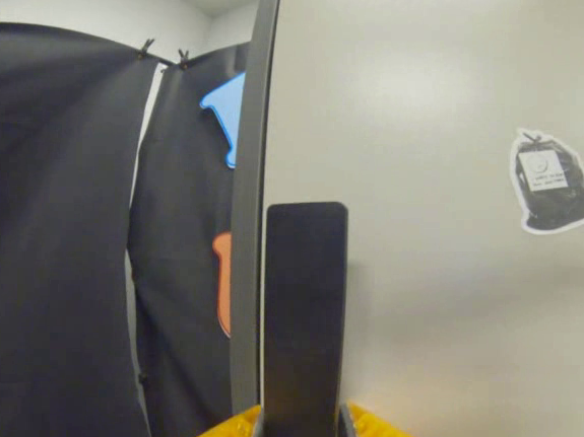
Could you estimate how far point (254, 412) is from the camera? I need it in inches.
4.9 inches
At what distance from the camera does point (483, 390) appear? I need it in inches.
4.7 inches
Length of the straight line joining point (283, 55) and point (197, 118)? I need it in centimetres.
72.3 centimetres
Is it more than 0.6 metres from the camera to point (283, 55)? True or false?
false
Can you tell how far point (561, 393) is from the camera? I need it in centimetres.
10.1 centimetres
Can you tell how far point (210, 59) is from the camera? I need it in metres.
0.939 metres
